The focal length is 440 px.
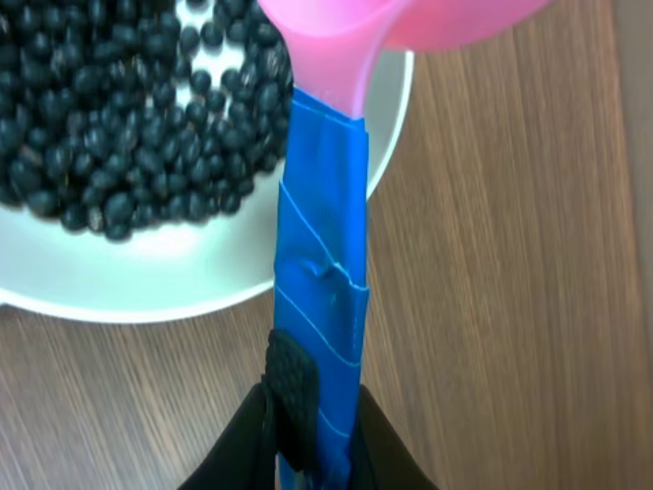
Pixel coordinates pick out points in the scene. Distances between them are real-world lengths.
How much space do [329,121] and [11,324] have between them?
205 mm

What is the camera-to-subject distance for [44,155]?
146mm

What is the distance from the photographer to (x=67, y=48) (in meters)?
0.145

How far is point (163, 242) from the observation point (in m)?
0.173

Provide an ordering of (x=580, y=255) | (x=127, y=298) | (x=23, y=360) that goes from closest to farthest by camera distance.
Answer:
(x=127, y=298), (x=23, y=360), (x=580, y=255)

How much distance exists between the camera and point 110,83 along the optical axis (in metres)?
0.157

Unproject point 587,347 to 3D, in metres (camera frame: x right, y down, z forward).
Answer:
(0.206, 0.081, 0.353)

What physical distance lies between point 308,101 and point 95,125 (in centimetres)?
11.3

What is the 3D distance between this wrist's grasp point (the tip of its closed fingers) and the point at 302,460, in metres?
0.014

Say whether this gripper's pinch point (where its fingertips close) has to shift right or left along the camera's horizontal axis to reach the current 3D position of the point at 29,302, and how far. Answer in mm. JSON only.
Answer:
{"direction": "left", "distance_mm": 75}

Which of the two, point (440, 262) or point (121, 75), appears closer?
point (121, 75)

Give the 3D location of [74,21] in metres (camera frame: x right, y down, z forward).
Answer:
(-0.085, -0.076, 0.145)

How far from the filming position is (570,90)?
31.4cm

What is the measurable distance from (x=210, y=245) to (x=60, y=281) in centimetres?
5.7

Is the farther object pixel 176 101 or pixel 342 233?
pixel 176 101

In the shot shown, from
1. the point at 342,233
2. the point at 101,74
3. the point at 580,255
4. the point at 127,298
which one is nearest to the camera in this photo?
the point at 342,233

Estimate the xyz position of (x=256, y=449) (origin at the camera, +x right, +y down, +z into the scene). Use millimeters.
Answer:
(-11, 31, 66)

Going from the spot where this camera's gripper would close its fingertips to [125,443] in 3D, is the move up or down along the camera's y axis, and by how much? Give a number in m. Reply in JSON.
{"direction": "down", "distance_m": 0.069}

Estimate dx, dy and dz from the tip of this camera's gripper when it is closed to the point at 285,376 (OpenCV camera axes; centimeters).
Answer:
(-0.5, -0.9, -1.0)

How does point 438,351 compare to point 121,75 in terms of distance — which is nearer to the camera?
point 121,75

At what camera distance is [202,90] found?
6.94 inches

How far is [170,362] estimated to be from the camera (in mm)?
231

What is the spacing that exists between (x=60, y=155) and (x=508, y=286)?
0.922ft

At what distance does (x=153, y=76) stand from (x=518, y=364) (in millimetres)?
303

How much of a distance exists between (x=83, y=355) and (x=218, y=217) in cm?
10.6

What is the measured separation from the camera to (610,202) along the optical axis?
34.2 cm

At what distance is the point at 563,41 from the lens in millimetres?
306
